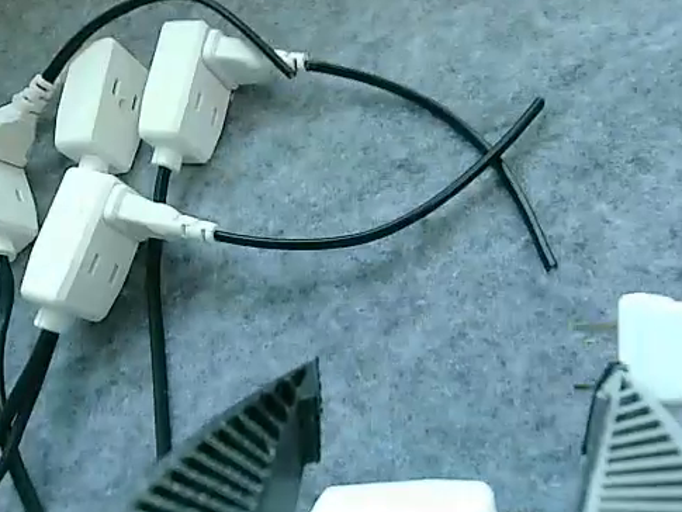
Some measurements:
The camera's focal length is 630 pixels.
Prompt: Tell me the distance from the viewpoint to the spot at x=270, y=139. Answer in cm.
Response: About 23.6 cm

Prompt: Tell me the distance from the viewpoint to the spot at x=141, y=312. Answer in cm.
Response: About 23.5 cm

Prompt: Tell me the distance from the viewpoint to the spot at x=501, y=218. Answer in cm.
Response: About 20.1 cm

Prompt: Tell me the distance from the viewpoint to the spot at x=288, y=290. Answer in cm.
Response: About 21.8 cm

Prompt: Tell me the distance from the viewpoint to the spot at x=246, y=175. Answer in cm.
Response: About 23.5 cm

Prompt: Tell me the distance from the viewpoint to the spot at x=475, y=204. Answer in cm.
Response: About 20.4 cm

